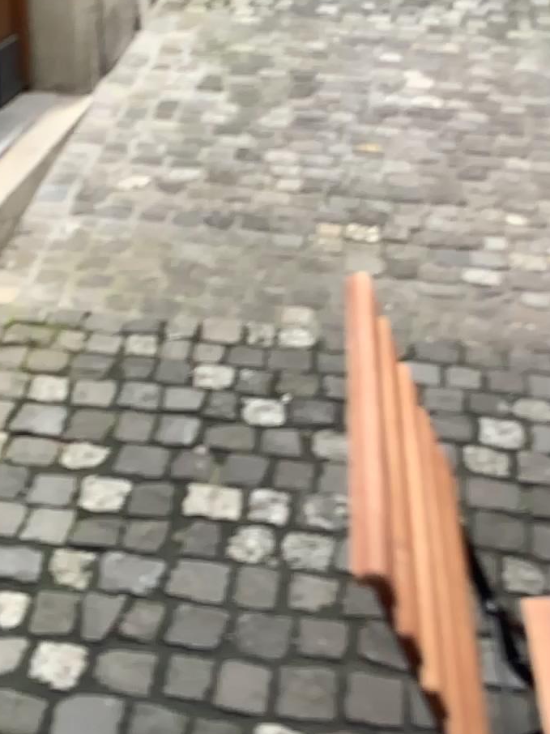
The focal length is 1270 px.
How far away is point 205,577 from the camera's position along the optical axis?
7.13 feet

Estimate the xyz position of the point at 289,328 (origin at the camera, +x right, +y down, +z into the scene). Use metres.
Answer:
(0.03, -0.09, 2.88)

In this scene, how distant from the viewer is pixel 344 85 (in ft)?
14.4

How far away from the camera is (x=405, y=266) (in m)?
3.18

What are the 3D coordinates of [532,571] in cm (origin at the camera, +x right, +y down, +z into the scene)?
(43, 34, 222)

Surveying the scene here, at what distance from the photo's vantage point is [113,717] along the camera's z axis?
1.91 meters

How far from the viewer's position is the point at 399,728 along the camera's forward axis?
194 centimetres

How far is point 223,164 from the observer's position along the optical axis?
372cm

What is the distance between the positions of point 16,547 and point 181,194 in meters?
1.54

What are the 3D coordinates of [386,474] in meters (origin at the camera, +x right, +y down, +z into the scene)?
(0.10, 0.09, 1.13)

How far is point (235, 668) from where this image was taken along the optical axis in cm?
201

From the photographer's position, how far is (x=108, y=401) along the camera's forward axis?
2.60 meters

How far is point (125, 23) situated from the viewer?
4411mm
